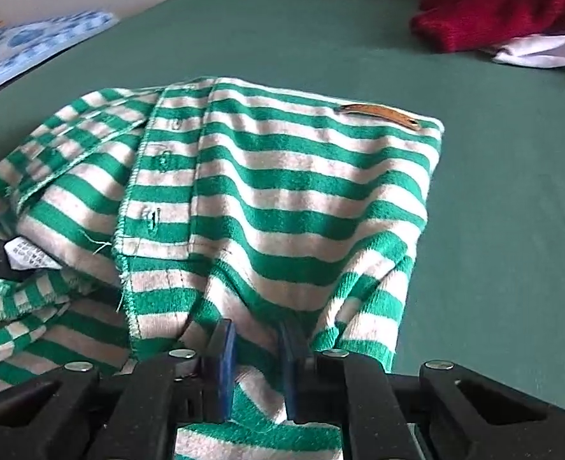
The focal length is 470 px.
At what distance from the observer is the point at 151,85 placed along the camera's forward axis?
40.5 centimetres

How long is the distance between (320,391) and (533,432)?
0.150 ft

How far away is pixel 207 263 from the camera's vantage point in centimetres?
17.2

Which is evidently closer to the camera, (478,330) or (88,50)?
(478,330)

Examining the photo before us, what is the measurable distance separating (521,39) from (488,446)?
1.435 ft

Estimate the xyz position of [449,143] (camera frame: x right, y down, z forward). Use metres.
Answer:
(0.108, -0.055, 0.290)

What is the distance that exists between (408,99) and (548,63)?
0.17 meters

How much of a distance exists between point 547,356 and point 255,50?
39.0 cm

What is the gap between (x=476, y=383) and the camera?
0.08 m

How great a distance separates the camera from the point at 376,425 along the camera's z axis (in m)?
0.07

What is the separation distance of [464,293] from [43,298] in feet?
0.60

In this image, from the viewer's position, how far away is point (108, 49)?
509 millimetres

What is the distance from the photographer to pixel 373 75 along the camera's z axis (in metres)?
0.38

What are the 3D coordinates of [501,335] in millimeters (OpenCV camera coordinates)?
(89, 42, 176)

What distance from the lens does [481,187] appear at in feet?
0.83

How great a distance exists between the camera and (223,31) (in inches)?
20.19

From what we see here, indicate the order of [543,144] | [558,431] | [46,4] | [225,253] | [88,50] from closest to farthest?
[558,431]
[225,253]
[543,144]
[88,50]
[46,4]

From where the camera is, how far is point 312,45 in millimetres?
450

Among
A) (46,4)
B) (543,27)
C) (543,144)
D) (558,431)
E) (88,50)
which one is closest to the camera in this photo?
(558,431)

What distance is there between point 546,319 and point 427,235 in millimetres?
72

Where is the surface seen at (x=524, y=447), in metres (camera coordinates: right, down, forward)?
(0.037, 0.032, 0.060)

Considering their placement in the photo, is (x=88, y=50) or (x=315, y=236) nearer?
(x=315, y=236)

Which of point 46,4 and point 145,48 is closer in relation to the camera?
point 145,48
